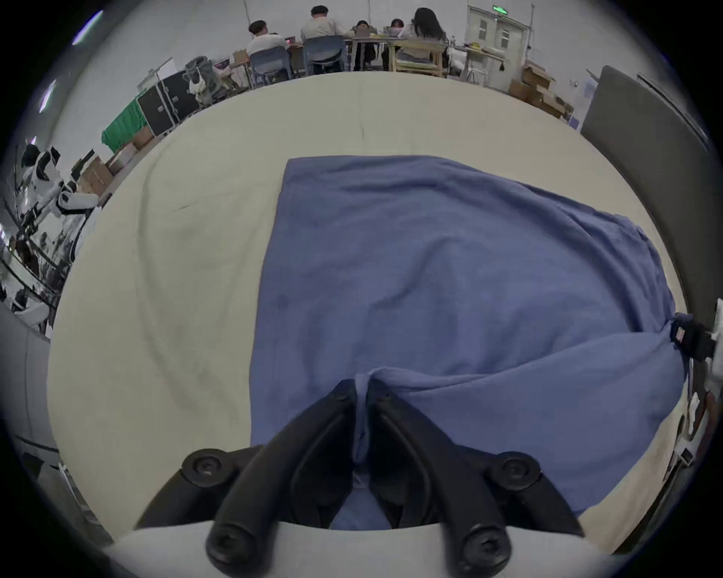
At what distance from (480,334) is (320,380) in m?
0.130

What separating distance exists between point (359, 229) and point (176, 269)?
0.584 ft

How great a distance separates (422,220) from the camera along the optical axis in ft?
0.602

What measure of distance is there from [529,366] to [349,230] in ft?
0.655

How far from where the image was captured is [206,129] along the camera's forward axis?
35.3 centimetres

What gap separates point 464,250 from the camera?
173 millimetres

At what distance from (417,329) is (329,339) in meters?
0.067

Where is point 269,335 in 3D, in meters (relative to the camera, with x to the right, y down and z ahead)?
(-0.072, 0.035, 0.154)

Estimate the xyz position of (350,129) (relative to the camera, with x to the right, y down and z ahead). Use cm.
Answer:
(-1.5, -22.0, 24.0)

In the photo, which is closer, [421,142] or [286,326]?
[286,326]

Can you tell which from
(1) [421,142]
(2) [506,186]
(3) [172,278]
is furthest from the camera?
(1) [421,142]

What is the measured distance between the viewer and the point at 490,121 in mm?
285

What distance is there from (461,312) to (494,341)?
0.038m

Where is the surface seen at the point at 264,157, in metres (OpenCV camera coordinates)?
(-0.124, -0.170, 0.221)

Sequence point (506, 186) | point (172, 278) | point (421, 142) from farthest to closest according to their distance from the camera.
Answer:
point (421, 142) > point (506, 186) > point (172, 278)

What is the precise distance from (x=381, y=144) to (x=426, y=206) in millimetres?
104

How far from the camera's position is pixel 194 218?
0.181 metres

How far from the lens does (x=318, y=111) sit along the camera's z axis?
289mm

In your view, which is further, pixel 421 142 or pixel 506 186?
pixel 421 142

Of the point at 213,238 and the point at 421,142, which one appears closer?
the point at 213,238

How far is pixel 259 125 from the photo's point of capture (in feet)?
0.941

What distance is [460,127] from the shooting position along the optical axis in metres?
0.251

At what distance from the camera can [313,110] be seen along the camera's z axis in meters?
0.295
